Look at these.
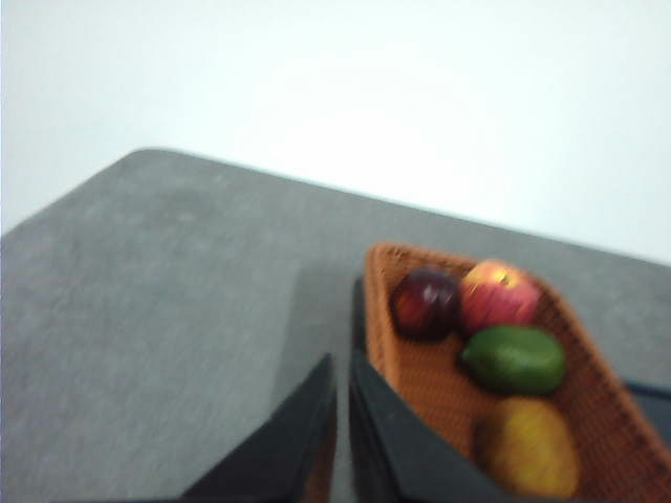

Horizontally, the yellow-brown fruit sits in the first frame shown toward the right.
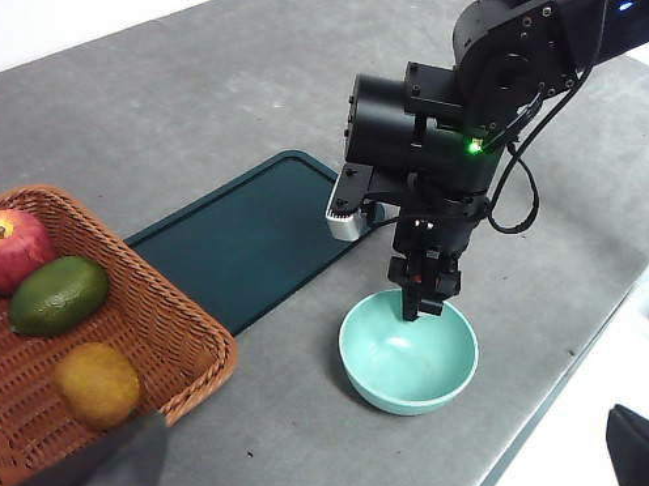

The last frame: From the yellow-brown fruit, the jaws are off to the right as seen in the photo.
